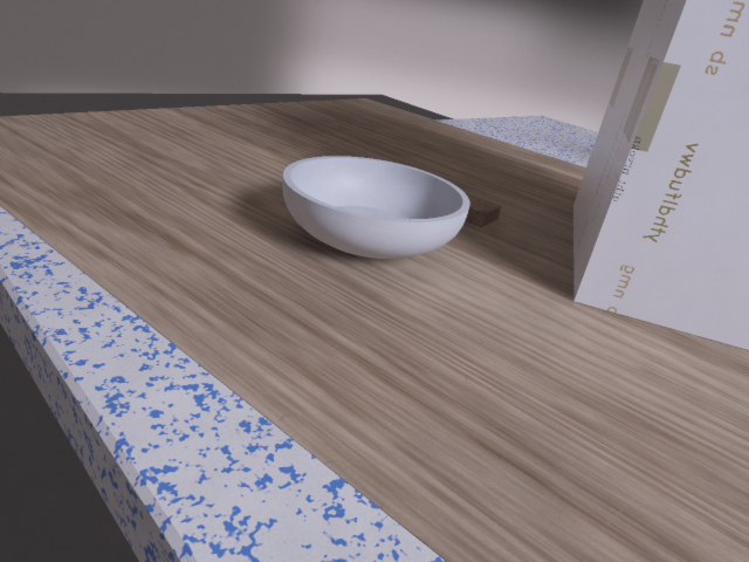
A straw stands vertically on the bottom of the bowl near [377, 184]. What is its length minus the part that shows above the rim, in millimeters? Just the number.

22

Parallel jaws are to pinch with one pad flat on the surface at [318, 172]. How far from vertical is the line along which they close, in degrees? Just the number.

81

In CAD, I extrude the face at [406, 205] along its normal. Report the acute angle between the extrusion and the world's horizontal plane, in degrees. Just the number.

46

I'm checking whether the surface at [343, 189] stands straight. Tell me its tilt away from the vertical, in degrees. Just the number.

38

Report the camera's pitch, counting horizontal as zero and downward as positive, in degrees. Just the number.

27

